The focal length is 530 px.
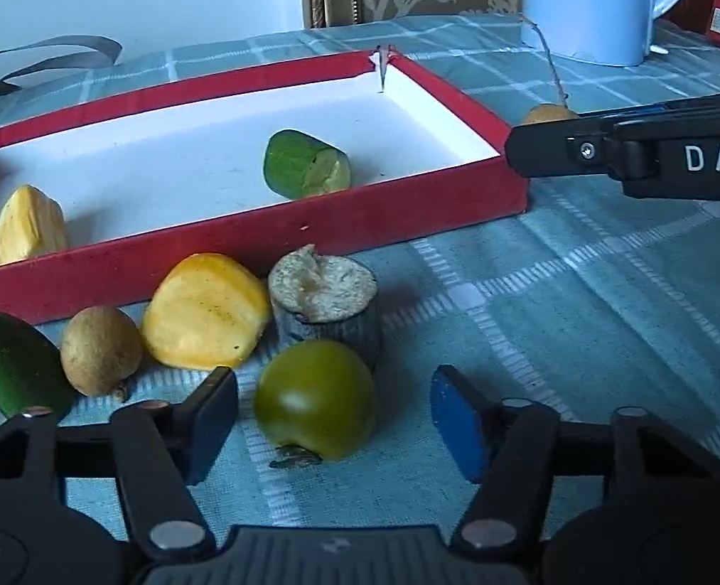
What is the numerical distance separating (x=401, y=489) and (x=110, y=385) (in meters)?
0.100

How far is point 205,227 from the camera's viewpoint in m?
0.191

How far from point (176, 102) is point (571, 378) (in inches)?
11.90

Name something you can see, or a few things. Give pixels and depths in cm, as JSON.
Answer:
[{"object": "yellow fruit chunk", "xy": [205, 311], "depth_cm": 17.6}, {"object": "round green tomato", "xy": [315, 398], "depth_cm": 13.9}, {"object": "dark green oval fruit", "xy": [17, 363], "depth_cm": 14.6}]

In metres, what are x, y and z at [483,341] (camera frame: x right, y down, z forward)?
(0.045, 0.018, 0.190)

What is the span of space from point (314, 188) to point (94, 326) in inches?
4.89

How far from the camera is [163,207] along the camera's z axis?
263mm

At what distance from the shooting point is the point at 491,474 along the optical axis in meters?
0.077

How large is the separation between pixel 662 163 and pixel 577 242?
129 mm

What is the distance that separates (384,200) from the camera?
214 mm

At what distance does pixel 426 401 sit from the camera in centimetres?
17.0

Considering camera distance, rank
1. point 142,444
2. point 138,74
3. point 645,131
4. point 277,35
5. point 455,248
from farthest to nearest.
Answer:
point 277,35 > point 138,74 > point 455,248 > point 645,131 > point 142,444

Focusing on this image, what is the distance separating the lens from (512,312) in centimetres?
20.2

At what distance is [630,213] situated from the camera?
0.839ft

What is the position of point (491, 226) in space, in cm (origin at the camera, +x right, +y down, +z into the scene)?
(6.3, -3.1, 24.8)

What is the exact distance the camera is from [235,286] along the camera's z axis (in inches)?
7.14

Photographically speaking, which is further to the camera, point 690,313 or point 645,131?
point 690,313

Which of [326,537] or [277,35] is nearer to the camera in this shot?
[326,537]
